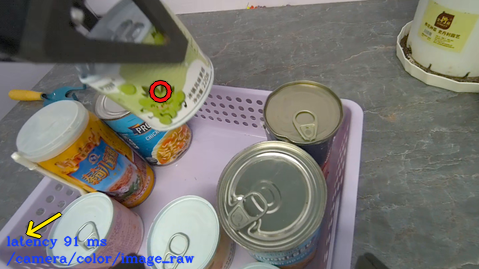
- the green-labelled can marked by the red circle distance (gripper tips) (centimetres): 10.6
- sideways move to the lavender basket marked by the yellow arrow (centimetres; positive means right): -25.5
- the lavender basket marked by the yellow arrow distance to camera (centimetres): 26.0
